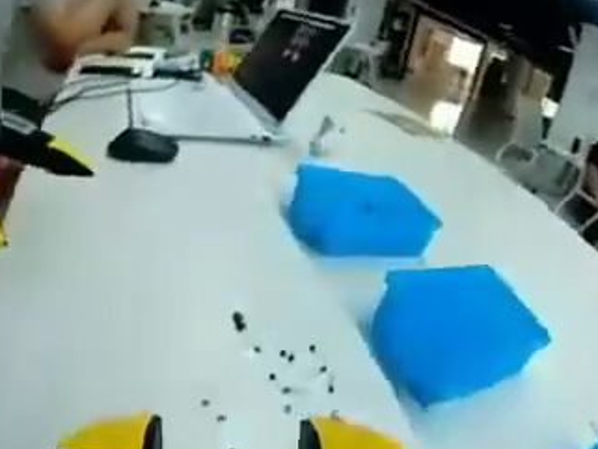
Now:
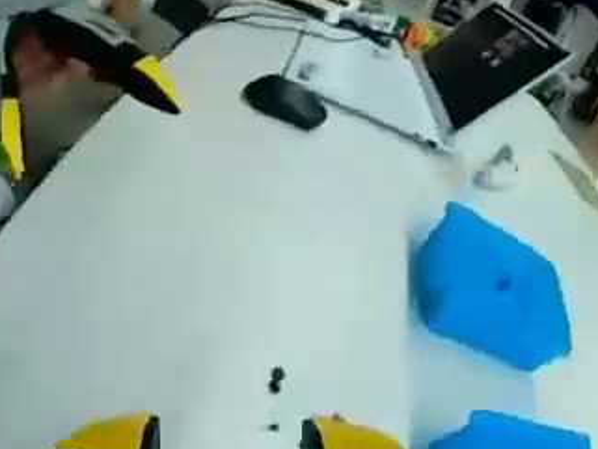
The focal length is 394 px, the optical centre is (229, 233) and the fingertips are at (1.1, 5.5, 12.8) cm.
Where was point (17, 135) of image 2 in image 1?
out of view
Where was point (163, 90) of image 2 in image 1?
[75, 159]
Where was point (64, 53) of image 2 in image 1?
out of view
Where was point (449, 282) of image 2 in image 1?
[322, 219]
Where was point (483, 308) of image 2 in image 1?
[359, 228]
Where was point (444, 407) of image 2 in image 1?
[364, 293]
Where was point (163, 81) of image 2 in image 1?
[72, 151]
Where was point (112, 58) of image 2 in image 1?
[27, 145]
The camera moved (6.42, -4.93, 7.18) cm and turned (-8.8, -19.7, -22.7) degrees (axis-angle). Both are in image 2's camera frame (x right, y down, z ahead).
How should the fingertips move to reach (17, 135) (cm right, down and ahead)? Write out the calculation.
Match in image 1: out of view, so can't triangulate
Depth by eye ≈ 18.6 cm
Right of the camera ≈ -11.4 cm
Down from the camera ≈ -5.3 cm
From the fingertips = (right, down, depth) - fingertips = (-11.4, -5.3, 18.6) - (1.1, 5.5, 12.8) = (-12.5, -10.8, 5.8) cm
Between the fingers? no
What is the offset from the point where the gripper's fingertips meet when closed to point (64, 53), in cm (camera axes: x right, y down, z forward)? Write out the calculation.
Match in image 1: out of view, so can't triangulate
Depth by eye ≈ 25.7 cm
Right of the camera ≈ -12.5 cm
Down from the camera ≈ -13.7 cm
From the fingertips = (right, down, depth) - fingertips = (-12.5, -13.7, 25.7) - (1.1, 5.5, 12.8) = (-13.6, -19.2, 12.9) cm
Between the fingers? no
